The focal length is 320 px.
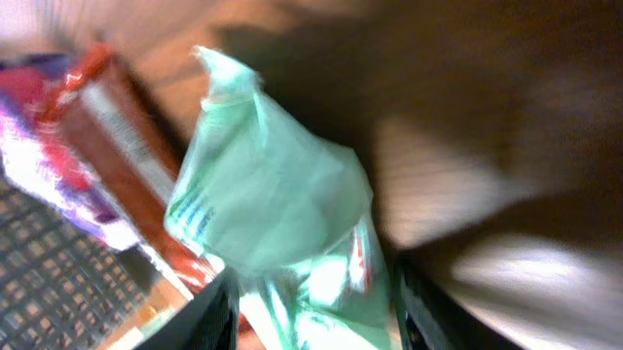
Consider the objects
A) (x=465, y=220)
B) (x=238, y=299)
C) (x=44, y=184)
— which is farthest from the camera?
(x=44, y=184)

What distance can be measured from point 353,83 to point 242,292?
6.6cm

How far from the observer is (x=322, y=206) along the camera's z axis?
0.270 feet

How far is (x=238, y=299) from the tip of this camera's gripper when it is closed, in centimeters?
2.0

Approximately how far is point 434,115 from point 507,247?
3.2 cm

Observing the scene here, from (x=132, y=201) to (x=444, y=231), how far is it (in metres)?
0.134

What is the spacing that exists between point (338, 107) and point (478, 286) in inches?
2.20

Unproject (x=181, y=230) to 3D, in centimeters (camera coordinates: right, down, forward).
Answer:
(-3.8, 1.7, 9.3)

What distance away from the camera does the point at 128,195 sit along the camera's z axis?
0.146 meters

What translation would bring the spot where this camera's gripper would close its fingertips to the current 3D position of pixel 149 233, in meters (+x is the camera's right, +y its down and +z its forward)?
(-0.073, -0.007, 0.050)

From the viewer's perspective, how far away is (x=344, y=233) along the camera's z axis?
0.083 meters

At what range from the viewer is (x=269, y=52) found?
84mm

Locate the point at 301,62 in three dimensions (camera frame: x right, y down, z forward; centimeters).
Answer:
(-0.2, -2.7, 7.8)

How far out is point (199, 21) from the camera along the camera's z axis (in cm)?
9.7

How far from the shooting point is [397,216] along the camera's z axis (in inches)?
3.28

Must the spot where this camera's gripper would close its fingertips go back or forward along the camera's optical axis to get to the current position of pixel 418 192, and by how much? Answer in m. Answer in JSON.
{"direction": "back", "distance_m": 0.020}

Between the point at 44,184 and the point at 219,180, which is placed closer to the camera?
the point at 219,180

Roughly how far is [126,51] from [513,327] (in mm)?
183

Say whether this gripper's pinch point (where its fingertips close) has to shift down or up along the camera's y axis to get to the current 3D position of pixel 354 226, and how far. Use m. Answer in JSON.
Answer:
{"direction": "up", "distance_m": 0.021}

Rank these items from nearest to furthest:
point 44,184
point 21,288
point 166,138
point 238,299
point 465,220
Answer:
point 465,220 < point 238,299 < point 166,138 < point 44,184 < point 21,288

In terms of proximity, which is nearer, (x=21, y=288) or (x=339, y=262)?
(x=339, y=262)

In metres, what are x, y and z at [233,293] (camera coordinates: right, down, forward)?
(-0.020, 0.031, 0.083)

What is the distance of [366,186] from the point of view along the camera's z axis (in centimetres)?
8.2

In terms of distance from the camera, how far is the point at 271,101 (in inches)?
3.45

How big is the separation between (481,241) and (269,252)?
0.052 meters

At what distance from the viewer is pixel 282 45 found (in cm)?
7.9
